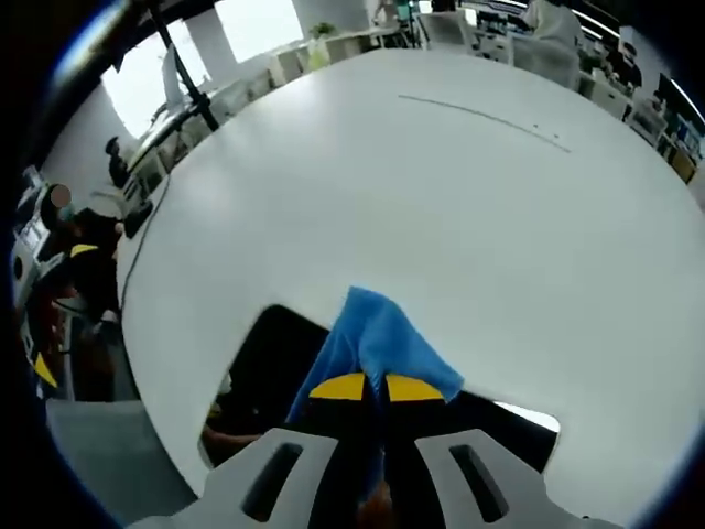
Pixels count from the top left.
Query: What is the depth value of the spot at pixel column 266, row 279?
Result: 18.2 cm from the camera.
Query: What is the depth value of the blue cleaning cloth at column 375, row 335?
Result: 11.7 cm from the camera.
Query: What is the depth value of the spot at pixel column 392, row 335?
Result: 11.8 cm from the camera.
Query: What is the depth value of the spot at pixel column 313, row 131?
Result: 29.7 cm from the camera.
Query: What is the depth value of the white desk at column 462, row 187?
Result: 19.3 cm from the camera.
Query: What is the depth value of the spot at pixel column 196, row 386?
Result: 14.5 cm from the camera.
